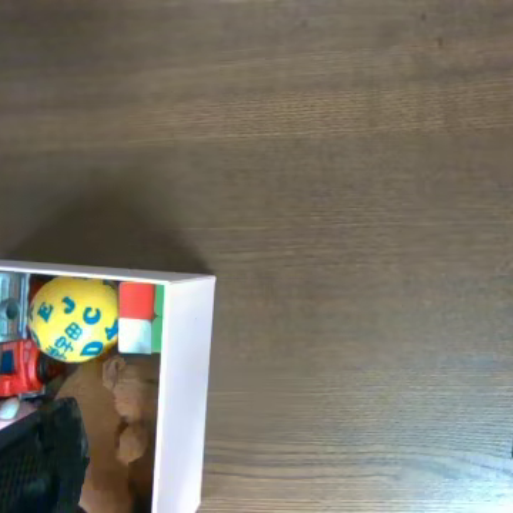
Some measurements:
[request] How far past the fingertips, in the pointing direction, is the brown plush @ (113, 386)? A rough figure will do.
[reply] Approx. 170 millimetres.
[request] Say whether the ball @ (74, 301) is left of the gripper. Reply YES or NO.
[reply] YES
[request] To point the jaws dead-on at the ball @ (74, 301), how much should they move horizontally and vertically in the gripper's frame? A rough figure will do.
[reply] In gripper coordinates, pointing the fingers straight at the ball @ (74, 301) calls for a shift of 157 millimetres to the left and 85 millimetres down.
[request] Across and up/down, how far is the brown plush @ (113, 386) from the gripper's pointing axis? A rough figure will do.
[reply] Go 130 millimetres to the left and 136 millimetres down.
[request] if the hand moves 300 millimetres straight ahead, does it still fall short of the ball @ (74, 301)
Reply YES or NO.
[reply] NO
